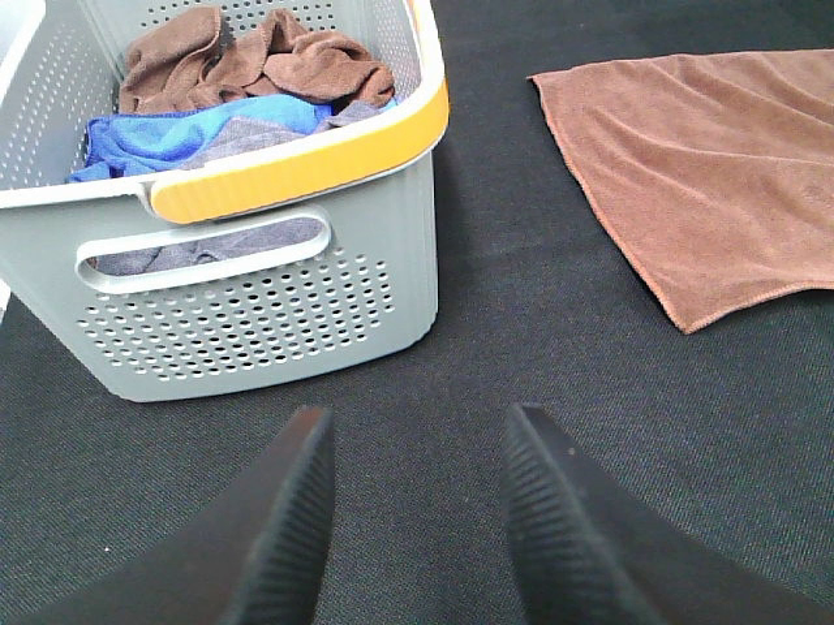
Operator: Quick one: lateral offset from the jaws to the blue cloth seen at [128, 143]?
Robot: Left: 0.205 metres
Operator: How far must I push the gripper forward so the fingertips line up with the grey perforated basket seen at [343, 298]?
Robot: About 0.228 metres
Operator: how far forward must the claw go to be level with the grey cloth seen at [146, 259]
Robot: About 0.250 metres
Operator: Left or right of the claw is the grey perforated basket?
Robot: Left
